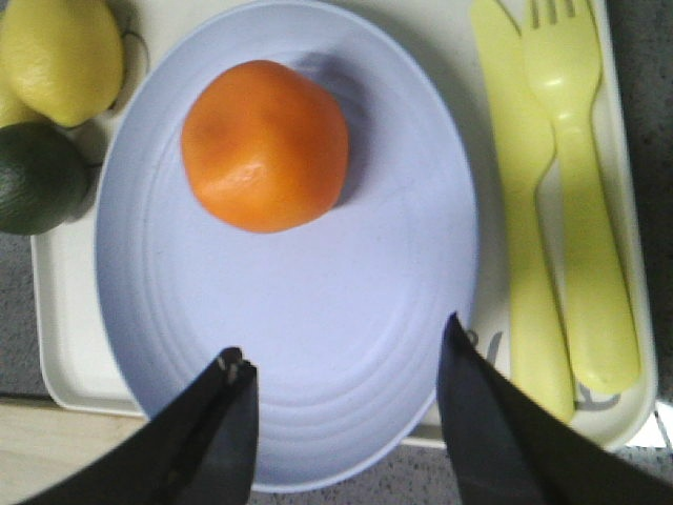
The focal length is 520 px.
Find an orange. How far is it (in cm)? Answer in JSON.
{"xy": [265, 137], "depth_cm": 18.9}
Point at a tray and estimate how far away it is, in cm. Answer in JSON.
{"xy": [82, 378], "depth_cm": 35.5}
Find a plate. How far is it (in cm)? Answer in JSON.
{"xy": [338, 302], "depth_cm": 24.7}
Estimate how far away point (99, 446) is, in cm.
32.6
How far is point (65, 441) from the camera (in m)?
0.344
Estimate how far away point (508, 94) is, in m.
0.203
